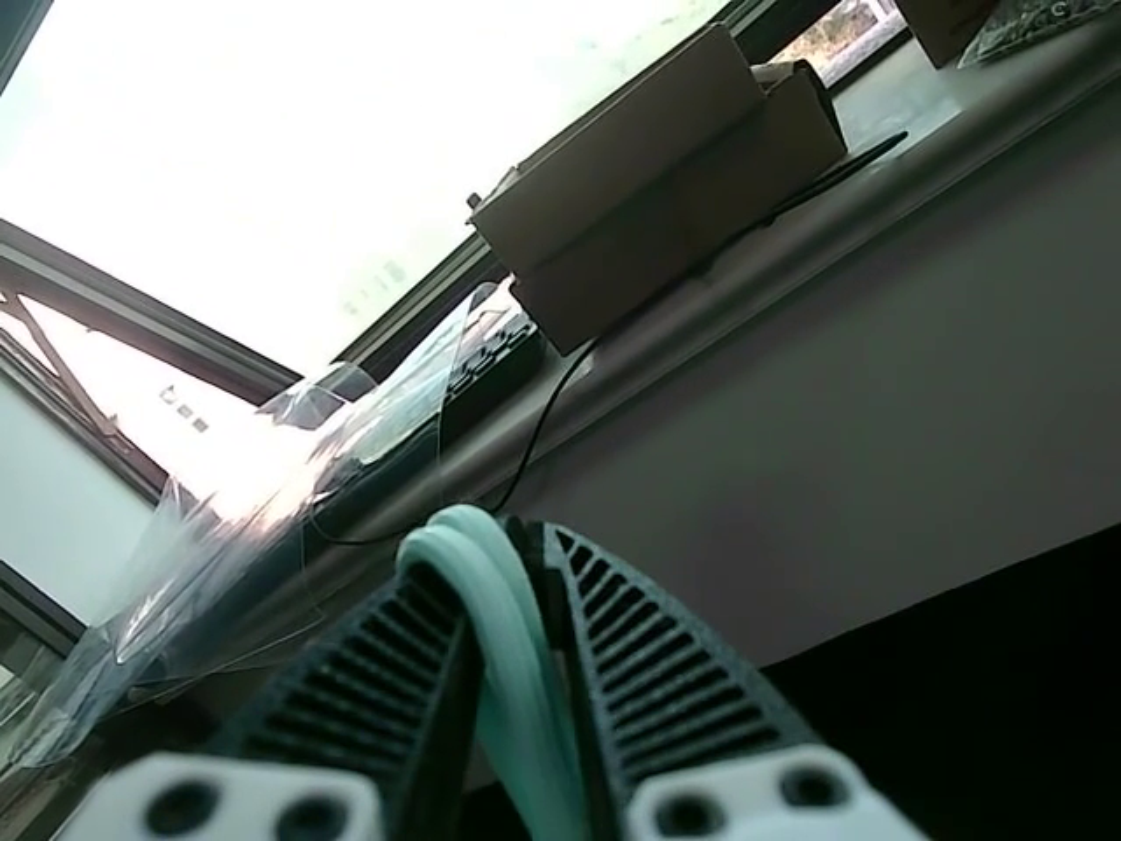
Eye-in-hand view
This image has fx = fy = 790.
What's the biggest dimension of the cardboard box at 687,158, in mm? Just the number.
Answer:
172
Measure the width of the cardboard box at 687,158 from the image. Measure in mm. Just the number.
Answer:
90
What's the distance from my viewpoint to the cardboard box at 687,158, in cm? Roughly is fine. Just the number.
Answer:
38
